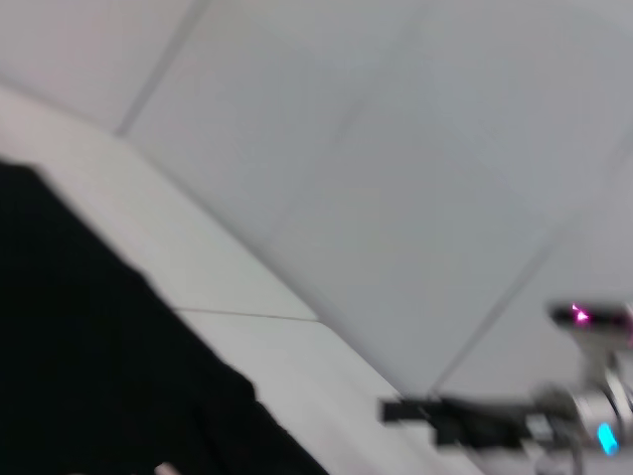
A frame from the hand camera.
Distance of point (11, 312) from the lens? (in cm) Round it.
Answer:
45 centimetres
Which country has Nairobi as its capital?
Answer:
Nairobi is the capital of Kenya.
Compute the depth of point (208, 52) in camera coordinates. (in cm) Round it.
Answer:
117 centimetres
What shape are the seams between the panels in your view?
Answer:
They are mostly straight lines.
Which is closer to the camera if you compare point (414, 110) and the dark cloth at (85, 377)?
Answer:
the dark cloth at (85, 377)
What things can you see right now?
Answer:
Grey panels, a white surface, something black and cloth-like, and a blurry device with coloured lights.
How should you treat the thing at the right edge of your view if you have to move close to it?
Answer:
Move slowly and avoid bumping it, since it looks like a piece of equipment with protruding parts.
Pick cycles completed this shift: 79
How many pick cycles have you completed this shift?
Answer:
79 pick cycles
depth of point (47, 103)
(in cm) Round it.
Answer:
108 centimetres
